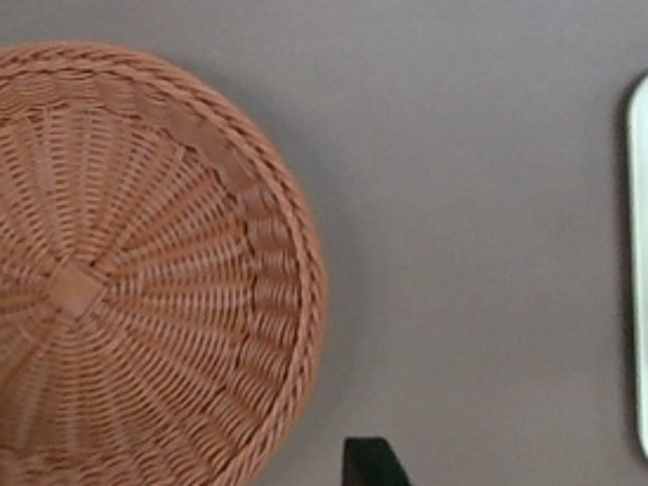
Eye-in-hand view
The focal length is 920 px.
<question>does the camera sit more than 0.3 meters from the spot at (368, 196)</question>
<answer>yes</answer>
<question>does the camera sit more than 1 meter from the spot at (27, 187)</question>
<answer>no</answer>
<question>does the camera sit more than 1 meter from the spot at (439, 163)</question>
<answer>no</answer>
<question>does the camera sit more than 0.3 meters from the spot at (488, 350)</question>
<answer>yes</answer>
